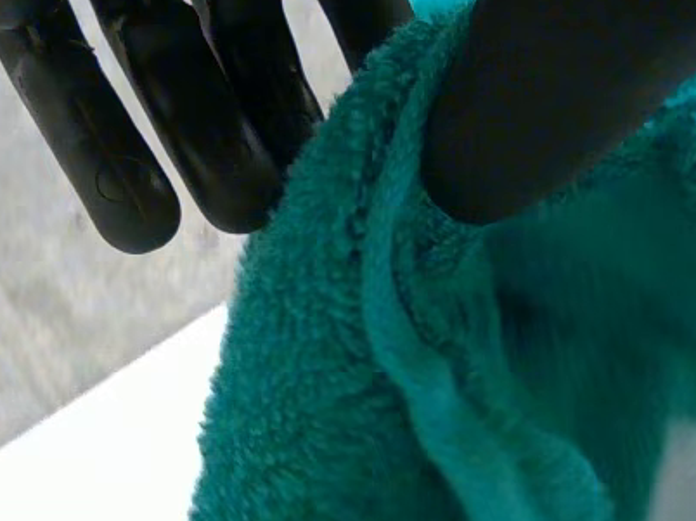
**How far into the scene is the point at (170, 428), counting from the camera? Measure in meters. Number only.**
0.492

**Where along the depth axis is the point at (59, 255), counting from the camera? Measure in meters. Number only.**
0.630

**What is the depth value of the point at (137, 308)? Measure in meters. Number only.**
0.677

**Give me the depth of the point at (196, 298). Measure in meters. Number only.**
0.718

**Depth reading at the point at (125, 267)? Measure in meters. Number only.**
0.669

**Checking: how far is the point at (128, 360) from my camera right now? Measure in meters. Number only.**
0.673

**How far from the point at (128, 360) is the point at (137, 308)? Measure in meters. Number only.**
0.052

